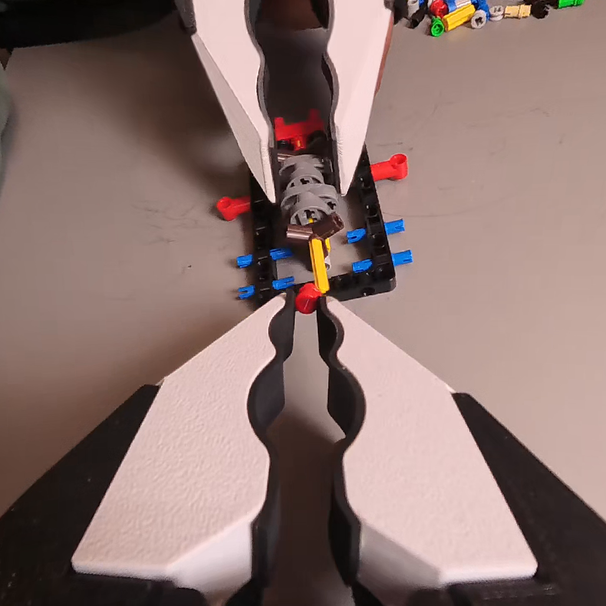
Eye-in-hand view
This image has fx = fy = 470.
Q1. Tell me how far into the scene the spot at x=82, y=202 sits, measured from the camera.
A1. 26.8cm

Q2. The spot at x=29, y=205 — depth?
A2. 27.7cm

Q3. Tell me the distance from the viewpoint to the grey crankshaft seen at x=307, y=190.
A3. 18.7cm

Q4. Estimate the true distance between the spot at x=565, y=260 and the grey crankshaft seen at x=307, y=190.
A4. 10.1cm

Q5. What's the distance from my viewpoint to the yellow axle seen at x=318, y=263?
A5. 17.9cm

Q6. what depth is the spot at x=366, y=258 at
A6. 19.9cm

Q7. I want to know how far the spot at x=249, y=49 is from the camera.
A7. 18.0cm

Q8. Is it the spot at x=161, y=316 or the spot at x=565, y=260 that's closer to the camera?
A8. the spot at x=565, y=260

